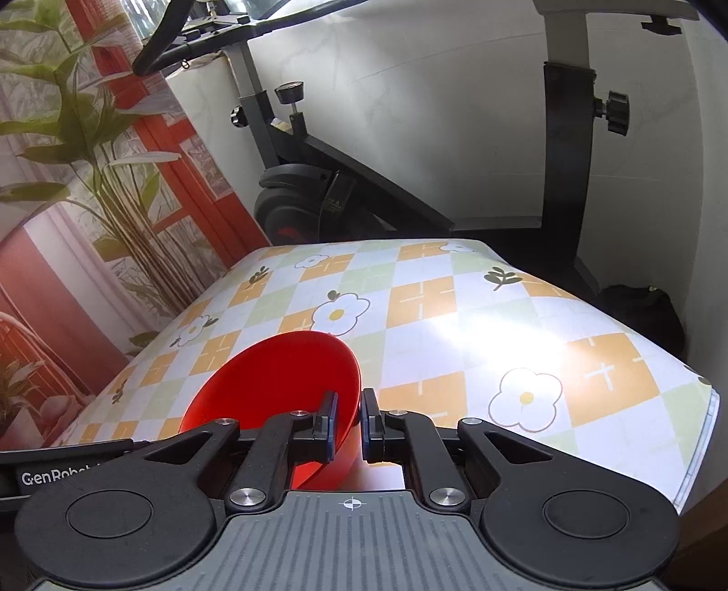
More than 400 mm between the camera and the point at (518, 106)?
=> yes
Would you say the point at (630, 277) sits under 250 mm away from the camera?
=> no
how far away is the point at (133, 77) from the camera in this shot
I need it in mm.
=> roughly 446 mm
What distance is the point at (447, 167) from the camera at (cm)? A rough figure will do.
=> roughly 74 cm
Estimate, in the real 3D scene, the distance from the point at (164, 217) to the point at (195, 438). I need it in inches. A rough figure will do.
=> roughly 25 in
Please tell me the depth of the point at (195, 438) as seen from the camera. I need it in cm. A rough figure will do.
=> roughly 8 cm
